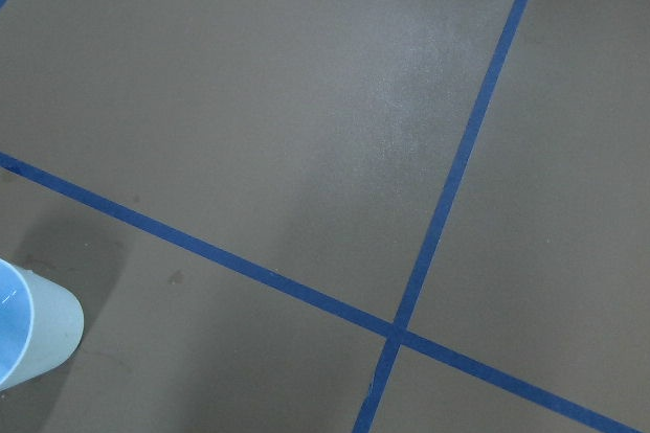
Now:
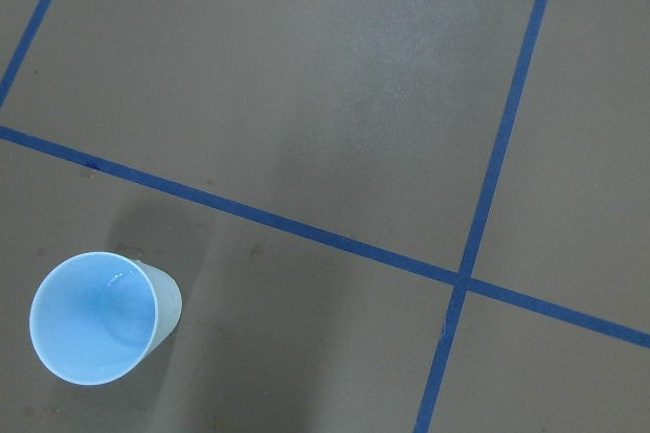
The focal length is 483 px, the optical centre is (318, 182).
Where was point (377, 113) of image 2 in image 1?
[323, 144]
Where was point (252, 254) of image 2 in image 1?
[170, 281]
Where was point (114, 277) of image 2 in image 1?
[12, 293]
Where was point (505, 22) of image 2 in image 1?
[465, 65]
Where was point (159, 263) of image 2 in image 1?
[68, 281]
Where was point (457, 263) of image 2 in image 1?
[393, 313]
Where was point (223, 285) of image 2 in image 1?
[133, 312]
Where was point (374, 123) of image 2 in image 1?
[319, 154]
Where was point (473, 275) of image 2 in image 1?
[409, 328]
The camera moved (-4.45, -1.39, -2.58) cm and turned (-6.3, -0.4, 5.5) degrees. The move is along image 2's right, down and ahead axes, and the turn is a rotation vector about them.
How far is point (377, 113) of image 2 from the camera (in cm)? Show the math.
In image 1: (323, 144)
Lens distortion: small
Without the rotation = (323, 144) rotated by (6.3, 0.4, -5.5) degrees = (320, 89)
Disparity in x = 320 - 377 = -57 px
Pixels from centre = 320 - 318 = 2 px
Depth = (focal length × move right - pixels from centre × move ahead) / disparity = (483 × (-4.45) - 2 × (-2.58)) / (-57) = (-2149.35 - (-5.16)) / (-57) = -2144.19 / (-57) = 37.6 cm
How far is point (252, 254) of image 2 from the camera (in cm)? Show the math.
In image 1: (170, 281)
Lens distortion: small
Without the rotation = (170, 281) rotated by (6.3, 0.4, -5.5) degrees = (184, 240)
Disparity in x = 184 - 252 = -68 px
Pixels from centre = 184 - 318 = -134 px
Depth = (focal length × move right - pixels from centre × move ahead) / disparity = (483 × (-4.45) - (-134) × (-2.58)) / (-68) = (-2149.35 - 345.72) / (-68) = -2495.07 / (-68) = 36.7 cm
